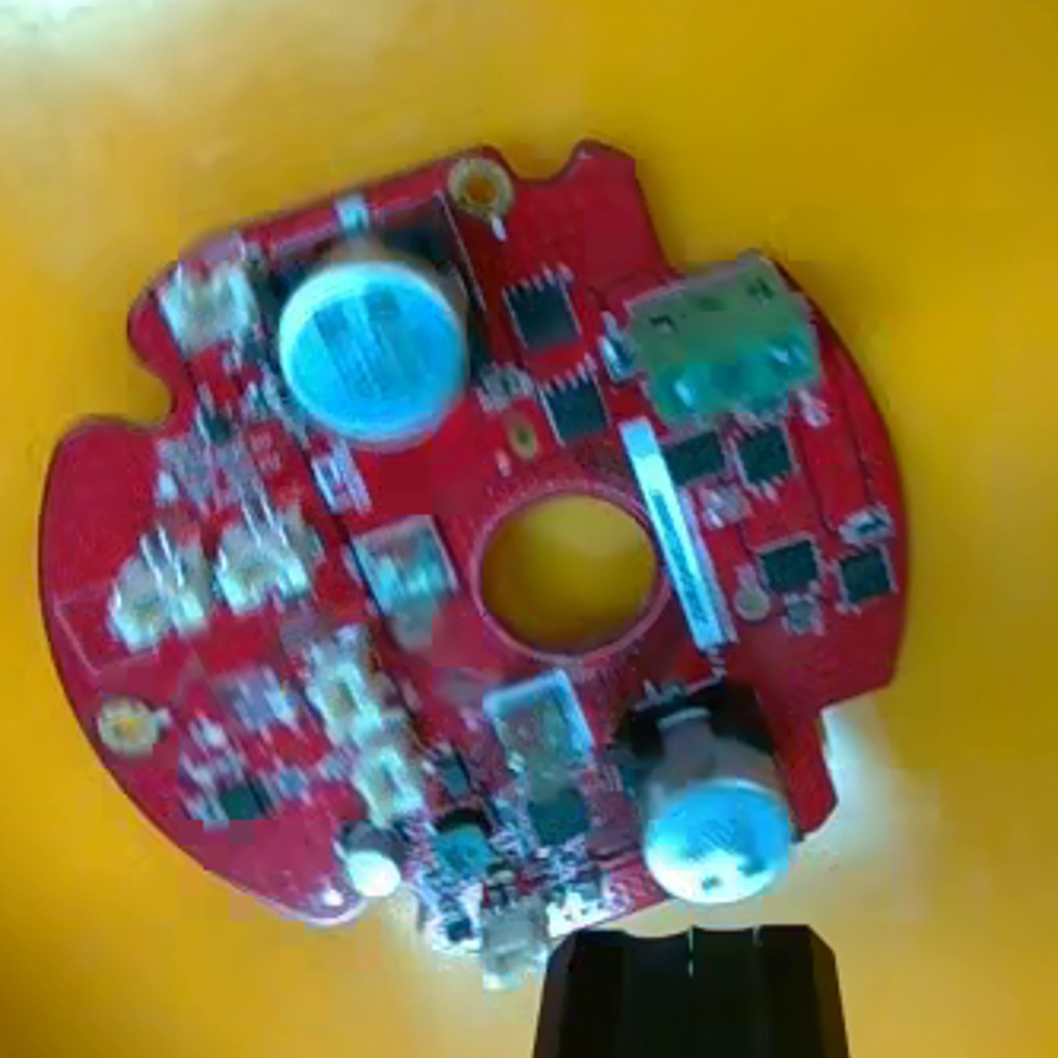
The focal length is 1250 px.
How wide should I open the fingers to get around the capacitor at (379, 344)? 0.6 inches
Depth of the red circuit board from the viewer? 5.3 inches
